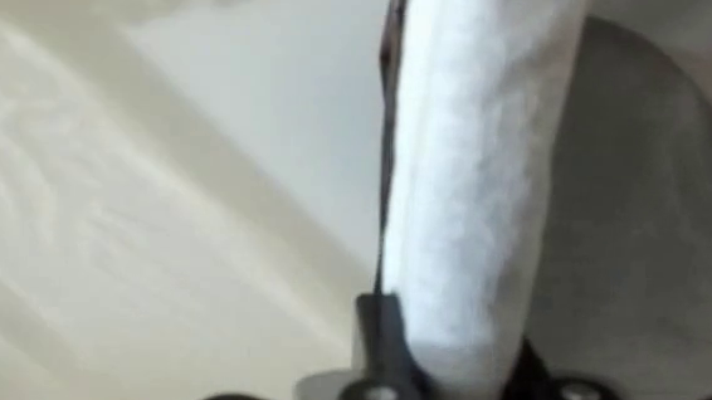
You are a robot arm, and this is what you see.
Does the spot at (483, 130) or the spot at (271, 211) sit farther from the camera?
The spot at (271, 211)
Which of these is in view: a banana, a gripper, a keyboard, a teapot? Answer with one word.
Gripper
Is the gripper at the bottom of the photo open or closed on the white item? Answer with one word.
Closed
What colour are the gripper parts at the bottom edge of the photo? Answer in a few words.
Mostly black
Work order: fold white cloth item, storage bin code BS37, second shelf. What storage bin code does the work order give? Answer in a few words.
BS37
